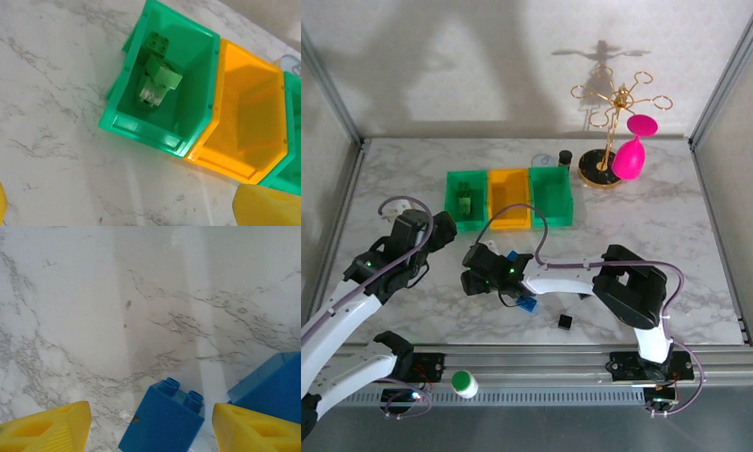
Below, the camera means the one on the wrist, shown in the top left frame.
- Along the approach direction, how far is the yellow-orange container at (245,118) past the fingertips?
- ~10.5 inches
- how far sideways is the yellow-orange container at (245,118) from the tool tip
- 8.2 inches to the right
